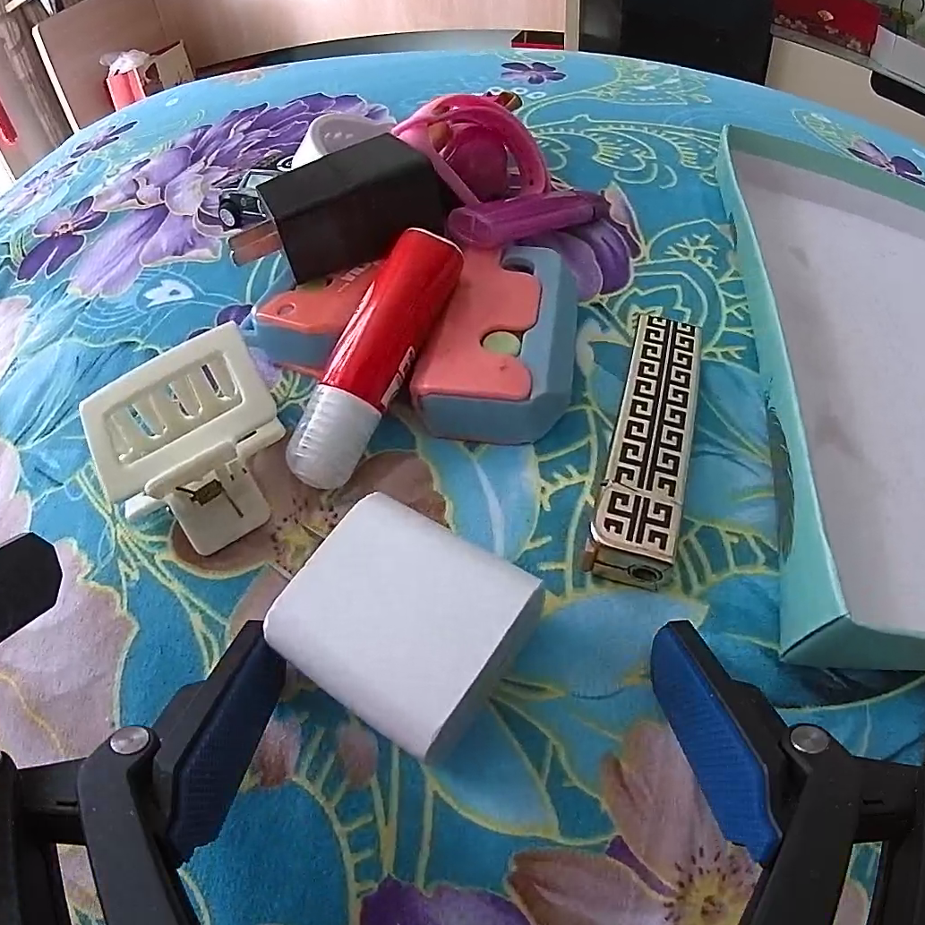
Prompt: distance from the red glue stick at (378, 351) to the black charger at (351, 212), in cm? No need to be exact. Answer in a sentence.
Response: The distance of the red glue stick at (378, 351) from the black charger at (351, 212) is about 5 centimetres.

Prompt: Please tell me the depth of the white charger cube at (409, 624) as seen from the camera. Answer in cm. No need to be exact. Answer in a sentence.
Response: Along the camera's viewing axis, the white charger cube at (409, 624) is 10 centimetres out.

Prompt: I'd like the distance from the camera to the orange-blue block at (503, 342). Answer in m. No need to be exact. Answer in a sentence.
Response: The z-distance from the camera to the orange-blue block at (503, 342) is 0.15 metres.

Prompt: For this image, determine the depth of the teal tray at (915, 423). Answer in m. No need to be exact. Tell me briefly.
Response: The teal tray at (915, 423) sits 0.14 metres from the camera.

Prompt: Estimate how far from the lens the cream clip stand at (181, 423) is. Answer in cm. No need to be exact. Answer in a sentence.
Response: The cream clip stand at (181, 423) has a depth from the camera of 13 centimetres.

